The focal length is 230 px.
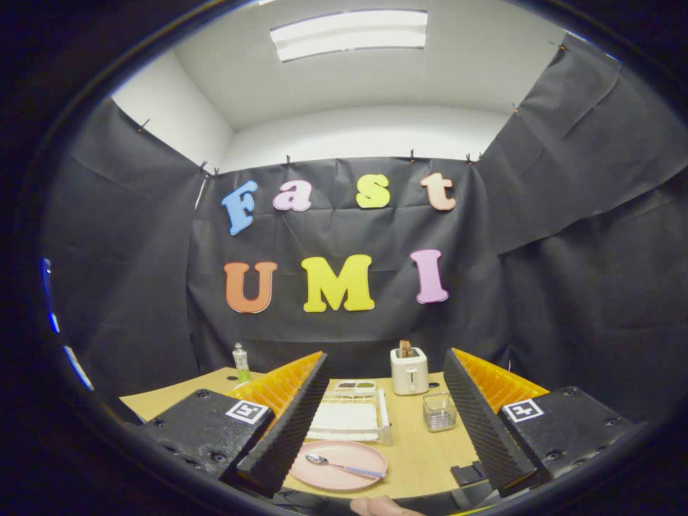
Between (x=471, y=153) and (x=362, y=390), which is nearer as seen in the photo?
(x=362, y=390)

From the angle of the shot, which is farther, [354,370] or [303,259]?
[303,259]

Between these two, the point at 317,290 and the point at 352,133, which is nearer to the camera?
the point at 317,290

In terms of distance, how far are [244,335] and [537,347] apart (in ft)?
4.67

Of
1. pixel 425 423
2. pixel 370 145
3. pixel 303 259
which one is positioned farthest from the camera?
pixel 370 145

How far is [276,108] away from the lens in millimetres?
1748

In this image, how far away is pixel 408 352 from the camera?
2.496ft

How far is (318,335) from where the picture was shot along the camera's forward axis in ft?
3.44

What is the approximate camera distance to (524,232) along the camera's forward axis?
80.7cm

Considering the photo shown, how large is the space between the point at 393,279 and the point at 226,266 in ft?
2.98

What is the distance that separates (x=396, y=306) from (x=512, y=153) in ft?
3.54

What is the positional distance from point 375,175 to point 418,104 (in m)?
1.35

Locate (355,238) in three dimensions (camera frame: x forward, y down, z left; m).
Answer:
(1.161, -0.114, -0.054)

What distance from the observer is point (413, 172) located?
1254 mm

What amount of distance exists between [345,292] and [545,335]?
3.169ft

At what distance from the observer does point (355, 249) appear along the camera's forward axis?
3.772 ft

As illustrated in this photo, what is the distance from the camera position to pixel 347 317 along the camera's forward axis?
1.06 metres

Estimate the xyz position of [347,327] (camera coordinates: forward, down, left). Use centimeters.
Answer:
(104.7, 37.6, -1.0)

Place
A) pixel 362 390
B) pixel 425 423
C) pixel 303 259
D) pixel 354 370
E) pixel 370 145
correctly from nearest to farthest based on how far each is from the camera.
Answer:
pixel 425 423, pixel 362 390, pixel 354 370, pixel 303 259, pixel 370 145

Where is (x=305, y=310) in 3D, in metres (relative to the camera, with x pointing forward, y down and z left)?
(1.086, 0.288, 0.192)

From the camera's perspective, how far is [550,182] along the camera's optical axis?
0.59 metres

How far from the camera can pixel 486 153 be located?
1054mm

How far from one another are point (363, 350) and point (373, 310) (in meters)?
0.23
